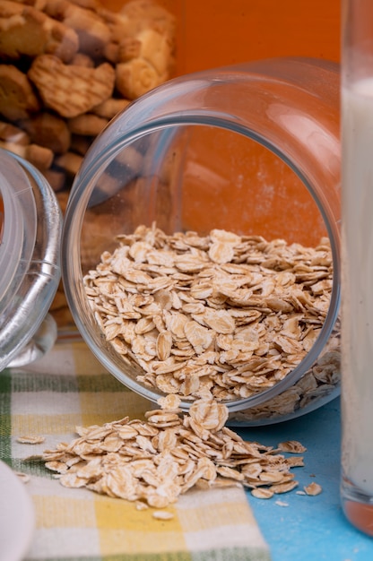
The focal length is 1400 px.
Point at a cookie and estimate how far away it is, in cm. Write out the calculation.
Pixel: (71, 84)
Endpoints: (28, 76), (112, 91)
Size in the image = sqrt((112 - 28)^2 + (91 - 76)^2) = 85 px
Actual size ≈ 3.4 cm
Depth = focal length * actual size / size in the image = 1400 * 3.4 / 85 = 56.0 cm
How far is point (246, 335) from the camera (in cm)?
48.4
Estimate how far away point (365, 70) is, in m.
0.395
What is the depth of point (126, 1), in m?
0.560
